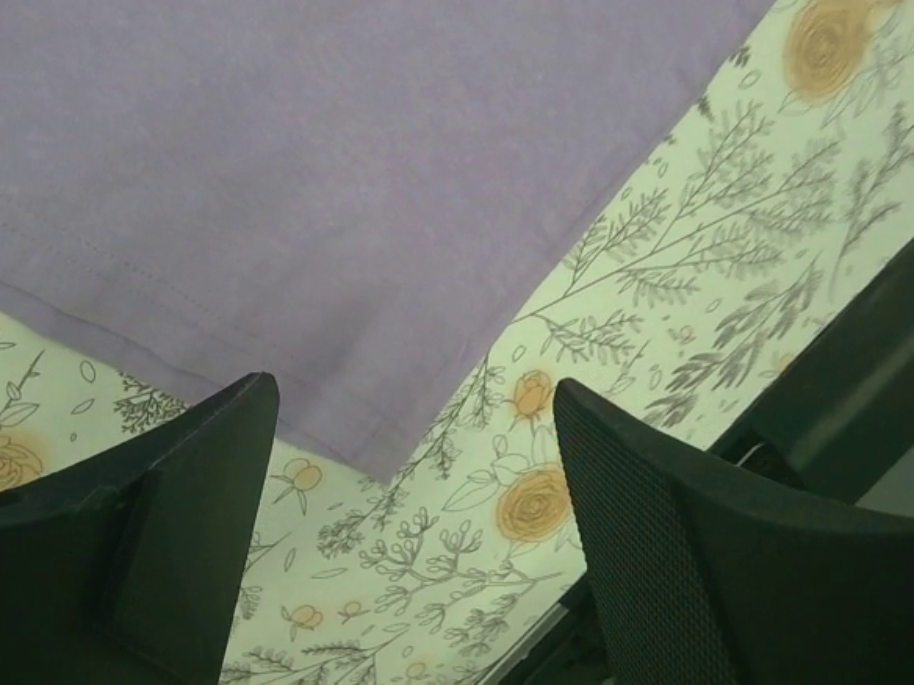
Along the approach direction, how far is the lavender cloth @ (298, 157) past the fingertips? Roughly is fine. -> Around 3 in forward.
